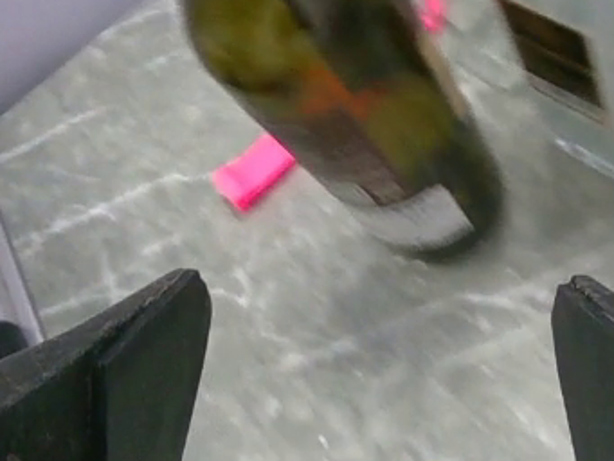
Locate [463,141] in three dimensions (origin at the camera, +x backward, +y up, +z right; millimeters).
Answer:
(-328, 38, 67)

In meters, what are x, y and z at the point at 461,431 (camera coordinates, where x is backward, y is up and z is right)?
(-0.365, -0.094, 0.074)

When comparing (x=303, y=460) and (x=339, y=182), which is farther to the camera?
(x=303, y=460)

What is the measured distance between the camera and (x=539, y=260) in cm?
37.8

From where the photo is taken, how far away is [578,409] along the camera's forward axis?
12.5 cm

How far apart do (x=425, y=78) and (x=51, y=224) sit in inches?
12.97

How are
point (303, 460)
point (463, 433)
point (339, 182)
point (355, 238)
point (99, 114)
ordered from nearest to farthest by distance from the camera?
point (339, 182), point (463, 433), point (303, 460), point (355, 238), point (99, 114)

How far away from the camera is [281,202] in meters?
0.46

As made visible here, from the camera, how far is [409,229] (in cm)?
35.0

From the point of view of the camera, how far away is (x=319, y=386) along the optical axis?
1.337ft

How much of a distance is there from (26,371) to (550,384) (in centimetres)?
29.6

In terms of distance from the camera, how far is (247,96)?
0.27 meters

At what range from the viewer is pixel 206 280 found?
0.47 m

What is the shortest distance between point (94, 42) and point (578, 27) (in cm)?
42.0

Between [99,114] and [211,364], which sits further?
[99,114]

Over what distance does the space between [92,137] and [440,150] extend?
0.31 metres

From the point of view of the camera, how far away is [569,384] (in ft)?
0.44

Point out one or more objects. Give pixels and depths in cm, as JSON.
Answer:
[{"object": "olive-green wine bottle", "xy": [344, 101], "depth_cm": 26.9}]
